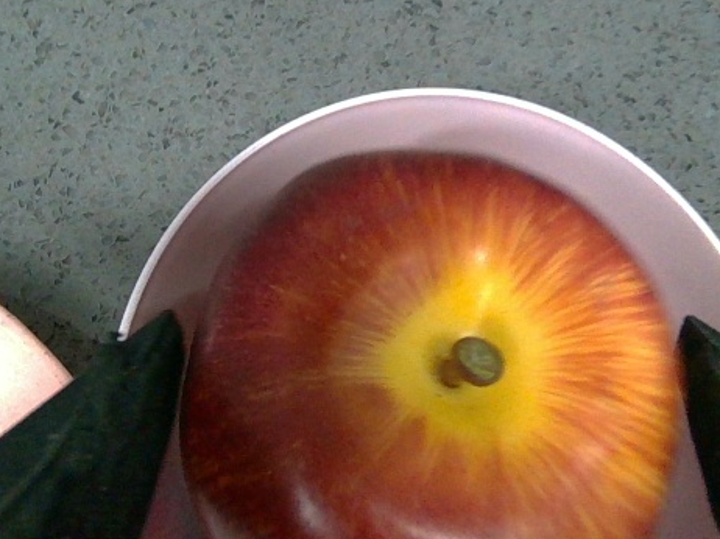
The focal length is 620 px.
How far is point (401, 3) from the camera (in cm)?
19.0
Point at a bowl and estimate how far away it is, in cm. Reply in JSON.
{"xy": [697, 279], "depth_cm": 11.9}
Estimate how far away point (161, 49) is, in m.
0.18
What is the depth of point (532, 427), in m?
0.08
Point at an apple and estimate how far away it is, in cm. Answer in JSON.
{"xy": [434, 388], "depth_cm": 8.0}
